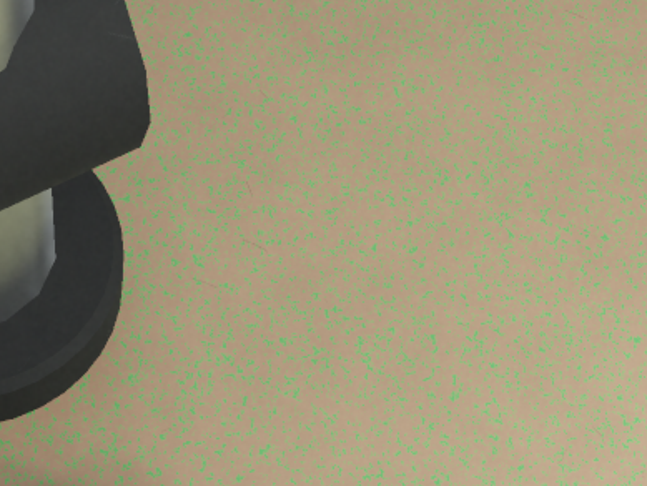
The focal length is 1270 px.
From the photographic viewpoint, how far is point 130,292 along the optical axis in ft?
1.731

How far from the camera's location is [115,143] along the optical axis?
1.300ft

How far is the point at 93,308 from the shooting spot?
1.585 feet

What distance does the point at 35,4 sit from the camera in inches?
14.09

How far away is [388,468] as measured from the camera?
508mm
